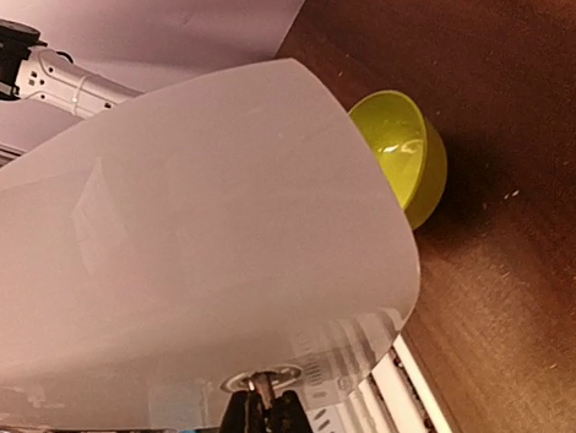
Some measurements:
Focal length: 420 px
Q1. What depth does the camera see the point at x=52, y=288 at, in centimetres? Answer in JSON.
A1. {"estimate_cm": 8}

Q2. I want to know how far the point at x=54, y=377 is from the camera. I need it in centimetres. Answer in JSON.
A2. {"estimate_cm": 7}

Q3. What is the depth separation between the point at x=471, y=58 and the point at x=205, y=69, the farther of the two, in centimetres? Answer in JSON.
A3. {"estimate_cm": 38}

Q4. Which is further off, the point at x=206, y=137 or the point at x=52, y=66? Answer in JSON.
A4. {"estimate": "point at x=52, y=66"}

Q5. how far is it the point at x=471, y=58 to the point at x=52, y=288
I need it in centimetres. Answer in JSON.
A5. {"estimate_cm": 32}

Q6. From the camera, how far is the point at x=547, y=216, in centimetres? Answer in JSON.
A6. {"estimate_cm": 21}

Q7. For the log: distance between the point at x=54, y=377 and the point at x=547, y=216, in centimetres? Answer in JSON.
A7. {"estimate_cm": 25}

